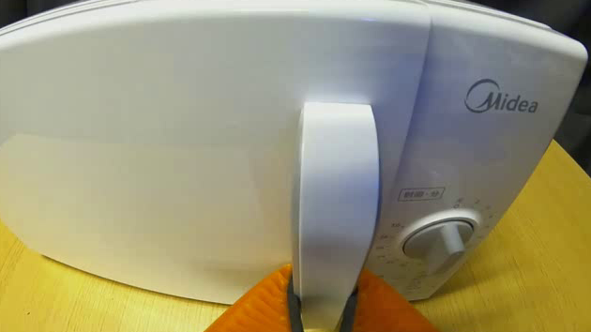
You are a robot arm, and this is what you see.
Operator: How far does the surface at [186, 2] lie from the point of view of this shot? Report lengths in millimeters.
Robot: 65mm
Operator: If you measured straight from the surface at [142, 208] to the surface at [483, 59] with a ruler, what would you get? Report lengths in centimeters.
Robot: 14.7cm
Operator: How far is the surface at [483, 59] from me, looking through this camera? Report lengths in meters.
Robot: 0.069m
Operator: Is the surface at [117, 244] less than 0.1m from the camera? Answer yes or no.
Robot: no
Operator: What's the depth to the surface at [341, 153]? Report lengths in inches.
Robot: 2.9in
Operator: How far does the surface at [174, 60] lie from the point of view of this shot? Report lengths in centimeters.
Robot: 7.4cm
